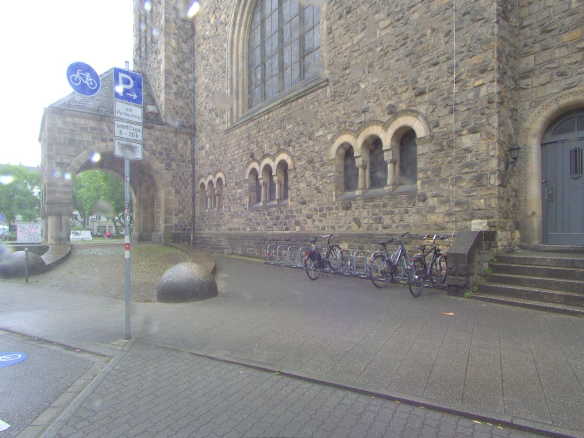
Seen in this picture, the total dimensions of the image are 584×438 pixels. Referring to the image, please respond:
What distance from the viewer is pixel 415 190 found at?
9081 millimetres

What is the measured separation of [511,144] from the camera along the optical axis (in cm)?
796

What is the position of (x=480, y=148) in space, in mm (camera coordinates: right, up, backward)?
(4009, 1444, -7879)

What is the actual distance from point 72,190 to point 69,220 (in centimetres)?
136

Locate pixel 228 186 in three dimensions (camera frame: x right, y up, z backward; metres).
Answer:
(-3.04, 1.51, -17.04)

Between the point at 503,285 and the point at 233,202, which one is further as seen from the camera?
the point at 233,202

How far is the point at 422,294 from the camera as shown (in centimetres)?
724

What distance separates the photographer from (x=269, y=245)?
14.0 meters

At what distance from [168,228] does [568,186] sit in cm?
1711

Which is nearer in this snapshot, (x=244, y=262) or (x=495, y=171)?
(x=495, y=171)

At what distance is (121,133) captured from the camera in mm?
4708

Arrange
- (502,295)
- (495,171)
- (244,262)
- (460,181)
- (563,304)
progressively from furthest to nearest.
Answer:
1. (244,262)
2. (460,181)
3. (495,171)
4. (502,295)
5. (563,304)

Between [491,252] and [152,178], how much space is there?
18.4 m

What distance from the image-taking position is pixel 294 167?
42.6 ft

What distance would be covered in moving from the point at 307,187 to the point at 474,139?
562 cm

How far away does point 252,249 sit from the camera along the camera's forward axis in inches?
591

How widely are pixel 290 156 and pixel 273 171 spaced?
1.23 meters

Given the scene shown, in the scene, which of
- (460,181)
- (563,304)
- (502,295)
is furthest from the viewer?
(460,181)

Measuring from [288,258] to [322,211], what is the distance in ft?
6.95

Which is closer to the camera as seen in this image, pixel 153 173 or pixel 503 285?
pixel 503 285

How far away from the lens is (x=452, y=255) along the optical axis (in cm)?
701

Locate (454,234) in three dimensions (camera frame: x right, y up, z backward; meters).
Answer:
(3.65, -0.33, -8.24)

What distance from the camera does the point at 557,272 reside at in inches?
252
